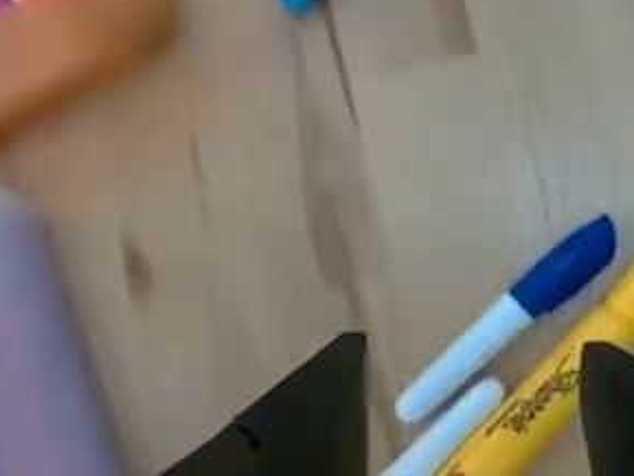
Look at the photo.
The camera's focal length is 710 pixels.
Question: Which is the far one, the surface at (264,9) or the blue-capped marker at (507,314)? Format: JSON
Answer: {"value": "surface at (264,9)"}

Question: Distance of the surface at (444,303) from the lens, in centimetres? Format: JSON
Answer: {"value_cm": 22.4}

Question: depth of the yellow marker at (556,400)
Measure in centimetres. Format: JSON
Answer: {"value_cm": 20.4}

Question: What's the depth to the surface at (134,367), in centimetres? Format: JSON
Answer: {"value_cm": 24.7}

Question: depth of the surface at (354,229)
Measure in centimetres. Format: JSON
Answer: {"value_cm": 23.3}

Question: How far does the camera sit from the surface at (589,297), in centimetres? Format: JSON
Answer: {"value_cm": 21.4}

